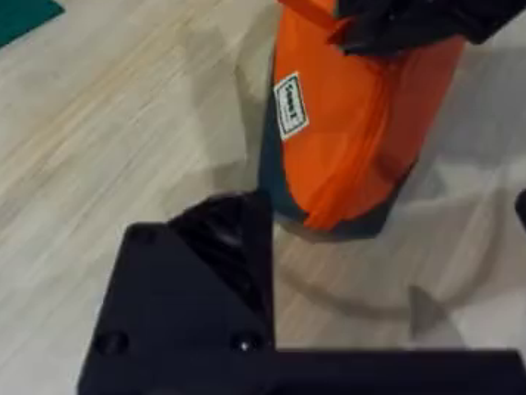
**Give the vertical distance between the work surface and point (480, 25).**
154 mm

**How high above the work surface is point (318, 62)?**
73 mm

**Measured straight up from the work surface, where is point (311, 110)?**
59 mm

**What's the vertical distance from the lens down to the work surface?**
279 mm

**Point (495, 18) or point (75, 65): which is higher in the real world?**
point (495, 18)

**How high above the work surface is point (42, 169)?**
0 mm

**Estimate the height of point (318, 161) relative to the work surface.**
54 mm

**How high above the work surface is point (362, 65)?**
95 mm

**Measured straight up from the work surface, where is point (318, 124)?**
62 mm

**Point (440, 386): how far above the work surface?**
196 mm

